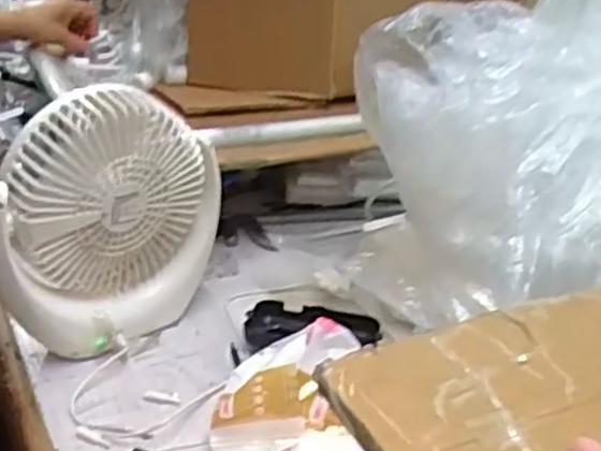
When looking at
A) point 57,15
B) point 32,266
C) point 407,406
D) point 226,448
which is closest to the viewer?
point 407,406

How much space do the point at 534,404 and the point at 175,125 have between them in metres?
0.350

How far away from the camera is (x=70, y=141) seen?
22.20 inches

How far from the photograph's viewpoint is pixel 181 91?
35.36 inches

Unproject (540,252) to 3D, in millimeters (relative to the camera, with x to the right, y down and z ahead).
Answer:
(162, 19, 554)

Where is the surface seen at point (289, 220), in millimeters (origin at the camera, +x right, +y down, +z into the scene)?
(-13, -5, 892)

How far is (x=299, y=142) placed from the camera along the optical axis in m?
0.782

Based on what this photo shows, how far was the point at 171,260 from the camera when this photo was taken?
68.3 cm

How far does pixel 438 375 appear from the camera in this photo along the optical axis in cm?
42.9

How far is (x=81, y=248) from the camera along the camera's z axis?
61.2 cm

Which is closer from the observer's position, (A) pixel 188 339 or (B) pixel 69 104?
(B) pixel 69 104

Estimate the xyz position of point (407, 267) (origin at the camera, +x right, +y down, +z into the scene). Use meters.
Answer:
(0.090, 0.036, 0.678)

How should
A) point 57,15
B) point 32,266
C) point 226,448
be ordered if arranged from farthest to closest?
point 57,15
point 32,266
point 226,448

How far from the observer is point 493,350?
1.465ft

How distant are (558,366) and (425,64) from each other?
0.869ft

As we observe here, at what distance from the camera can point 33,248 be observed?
1.935 feet

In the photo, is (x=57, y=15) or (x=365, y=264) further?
(x=57, y=15)

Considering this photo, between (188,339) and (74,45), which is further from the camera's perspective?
(74,45)

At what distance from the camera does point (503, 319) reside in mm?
472

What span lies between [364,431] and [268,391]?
0.159 m

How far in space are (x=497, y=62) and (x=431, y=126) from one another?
0.060 m

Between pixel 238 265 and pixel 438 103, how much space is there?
311 millimetres

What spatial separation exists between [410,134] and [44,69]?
0.532 m
